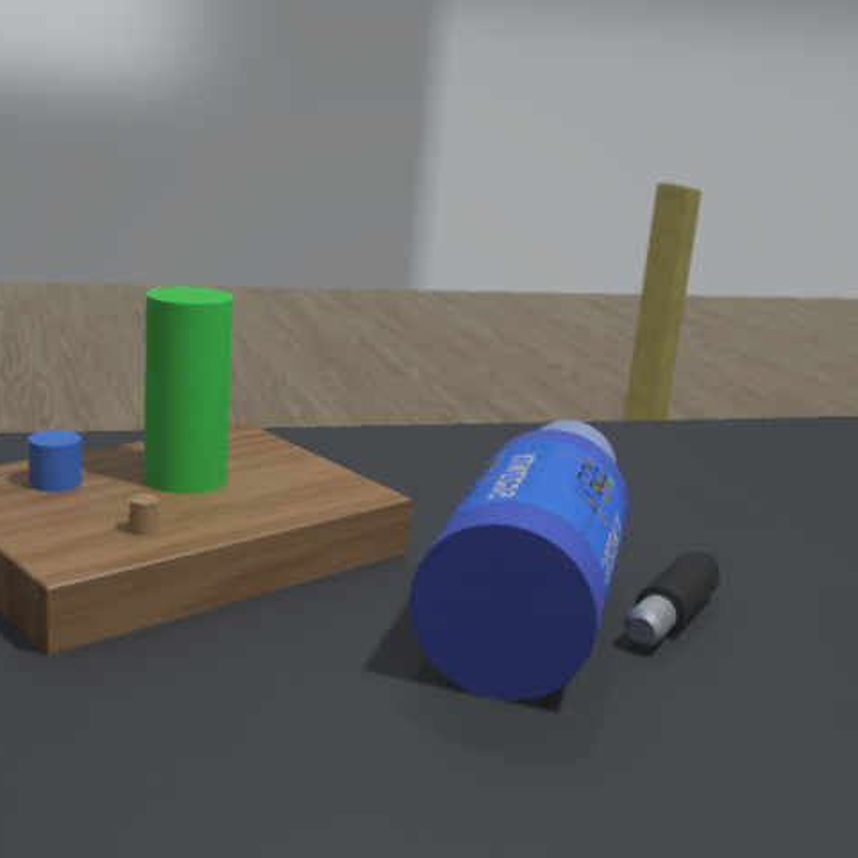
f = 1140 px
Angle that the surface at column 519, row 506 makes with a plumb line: 89°
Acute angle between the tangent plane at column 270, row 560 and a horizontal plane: 90°
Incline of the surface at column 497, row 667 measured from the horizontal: 90°
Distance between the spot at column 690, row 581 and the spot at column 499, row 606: 0.07 m
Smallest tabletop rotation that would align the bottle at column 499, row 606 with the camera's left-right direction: 76°
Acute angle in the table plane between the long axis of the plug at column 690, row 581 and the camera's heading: 29°
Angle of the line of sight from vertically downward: 73°
